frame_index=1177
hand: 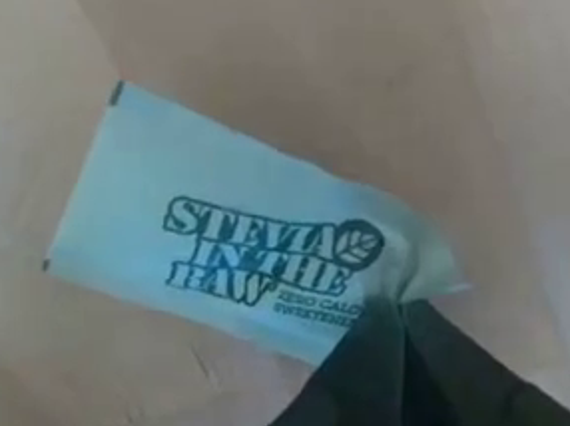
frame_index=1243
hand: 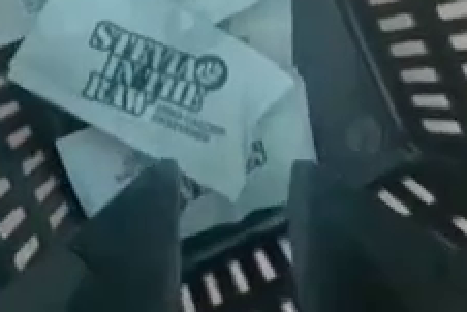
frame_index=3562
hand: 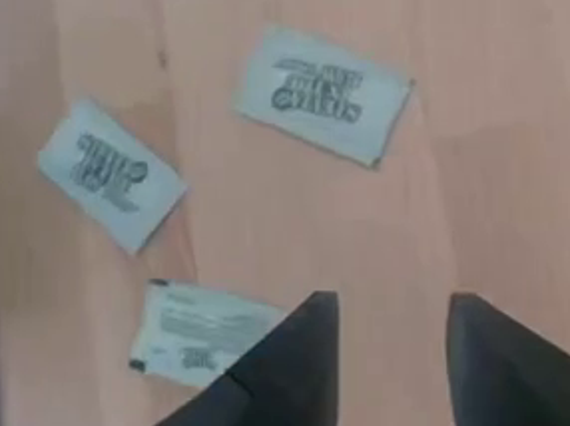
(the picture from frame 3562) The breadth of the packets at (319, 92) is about 4 centimeters.
